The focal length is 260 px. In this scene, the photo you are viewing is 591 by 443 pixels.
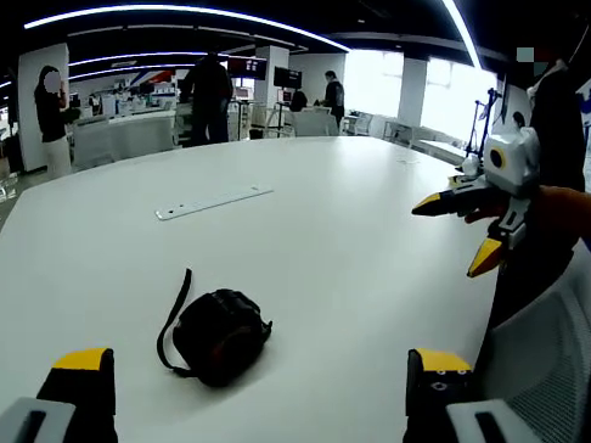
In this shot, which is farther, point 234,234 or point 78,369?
point 234,234

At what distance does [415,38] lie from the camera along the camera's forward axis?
12.874 ft

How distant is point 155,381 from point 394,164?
4.333 ft

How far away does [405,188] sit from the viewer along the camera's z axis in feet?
2.937

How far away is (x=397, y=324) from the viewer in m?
0.311

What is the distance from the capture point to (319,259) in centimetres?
42.5

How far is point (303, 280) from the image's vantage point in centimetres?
37.3

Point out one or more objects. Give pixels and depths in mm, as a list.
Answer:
- tape measure (218, 334): 190 mm

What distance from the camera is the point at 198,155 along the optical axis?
961 millimetres

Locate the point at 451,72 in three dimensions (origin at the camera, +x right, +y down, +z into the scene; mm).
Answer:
(3326, -3117, 3930)

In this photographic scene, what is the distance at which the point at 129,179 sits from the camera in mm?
676

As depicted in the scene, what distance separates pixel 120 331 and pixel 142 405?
0.344 feet

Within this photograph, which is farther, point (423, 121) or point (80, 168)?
point (423, 121)

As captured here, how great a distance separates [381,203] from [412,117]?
17.408 ft

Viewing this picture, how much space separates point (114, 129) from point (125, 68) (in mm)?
6004

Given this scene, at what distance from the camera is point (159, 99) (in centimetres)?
417.0

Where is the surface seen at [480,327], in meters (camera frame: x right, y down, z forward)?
(0.303, 0.162, 0.304)

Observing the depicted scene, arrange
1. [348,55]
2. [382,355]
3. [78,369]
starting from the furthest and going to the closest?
[348,55], [382,355], [78,369]
